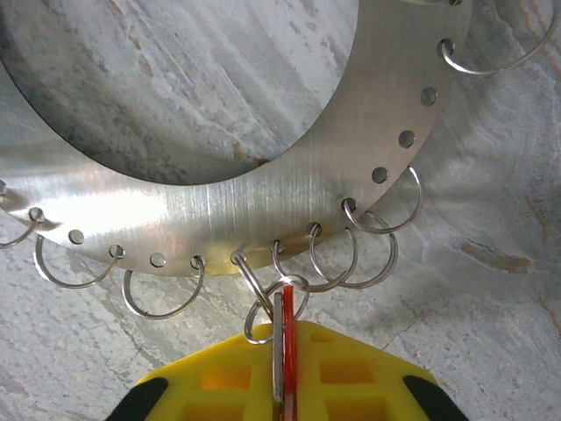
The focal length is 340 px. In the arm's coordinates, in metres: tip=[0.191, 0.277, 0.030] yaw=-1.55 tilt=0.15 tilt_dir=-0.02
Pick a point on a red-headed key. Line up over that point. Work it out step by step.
Red-headed key: pixel (287, 329)
Spot straight below the gripper: (284, 306)
Error right in the picture ≈ 0.000 m
Error up in the picture ≈ 0.018 m (measured parallel to the ground, though from here the point appears below the landing spot)
Picture right, in the arm's axes = (cos(yaw), sin(yaw)) = (cos(-1.55), sin(-1.55)) = (0.021, -1.000)
Picture up, in the arm's axes = (-sin(yaw), cos(yaw)) = (1.000, 0.021)
Move = error right · picture right + error up · picture up = 0.000 · (0.021, -1.000) + 0.018 · (1.000, 0.021) = (0.018, 0.000) m
New position = tip + move = (0.191, 0.277) + (0.018, 0.000) = (0.209, 0.277) m
Distance to move = √(0.018² + 0.000²) = 0.018 m
Lined up to begin with (within 0.02 m)? 0.018 < 0.02, so yes
